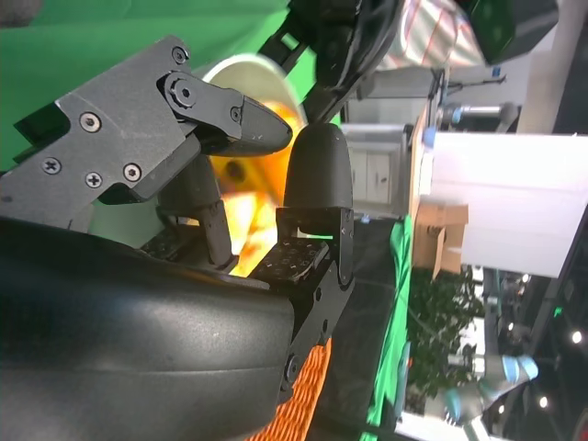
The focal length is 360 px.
**Of the spot at pixel [551, 199] and the spot at pixel [484, 254], which one is farther from the camera? Reply in plain English.**
As for the spot at pixel [484, 254] and the spot at pixel [551, 199], the farther away is the spot at pixel [484, 254].

**need distance the spot at pixel [537, 261] to the spot at pixel [484, 254]
Report lengths in meters. Reply in plain English.**
The distance separating the spot at pixel [537, 261] and the spot at pixel [484, 254] is roughly 0.34 meters.

**Determine the distance from the spot at pixel [551, 199] to the spot at pixel [325, 394]. Report lengths in meters. Reply in plain English.**
The distance of the spot at pixel [551, 199] from the spot at pixel [325, 394] is about 2.10 meters.

**Which is the closer of the two, the spot at pixel [325, 394] or the spot at pixel [537, 261]? Reply in plain English.**
Looking at the spot at pixel [325, 394] and the spot at pixel [537, 261], the camera sits closer to the spot at pixel [325, 394].

**Checking: how far is the spot at pixel [480, 216] from my camera right now, in meters? Reply in plain English.**
The spot at pixel [480, 216] sits 2.47 meters from the camera.

